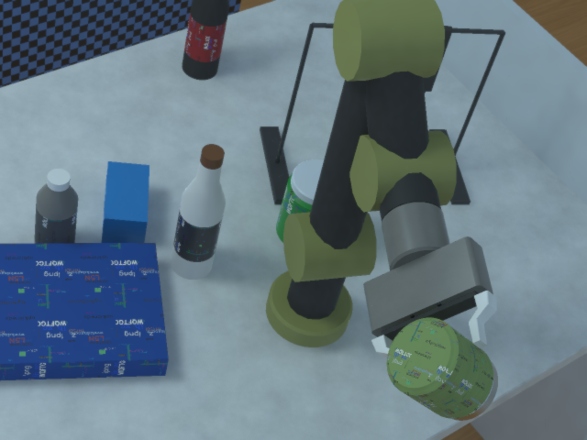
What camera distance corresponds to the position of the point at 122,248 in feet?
5.57

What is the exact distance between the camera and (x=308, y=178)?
174.2 centimetres

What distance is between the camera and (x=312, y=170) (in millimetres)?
1753

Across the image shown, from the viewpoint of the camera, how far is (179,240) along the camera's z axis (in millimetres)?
1690

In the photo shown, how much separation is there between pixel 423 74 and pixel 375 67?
66 millimetres

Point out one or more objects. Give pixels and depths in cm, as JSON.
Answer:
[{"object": "block", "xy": [126, 203], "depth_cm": 173.6}]

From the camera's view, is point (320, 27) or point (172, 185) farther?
point (172, 185)

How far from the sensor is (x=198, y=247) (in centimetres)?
168.2

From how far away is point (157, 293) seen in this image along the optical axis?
1659 mm

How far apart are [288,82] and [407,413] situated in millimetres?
653

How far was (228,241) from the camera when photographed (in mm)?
1796

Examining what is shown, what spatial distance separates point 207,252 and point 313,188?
6.91 inches

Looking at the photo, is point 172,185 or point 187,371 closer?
point 187,371

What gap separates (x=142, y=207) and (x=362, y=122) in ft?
1.45

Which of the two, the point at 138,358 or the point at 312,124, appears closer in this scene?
the point at 138,358

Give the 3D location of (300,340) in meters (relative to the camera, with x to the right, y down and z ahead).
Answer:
(0.009, 0.166, 1.682)

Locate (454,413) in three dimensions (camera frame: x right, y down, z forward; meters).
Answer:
(0.170, 0.205, 1.290)

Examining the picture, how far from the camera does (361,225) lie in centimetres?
156.9
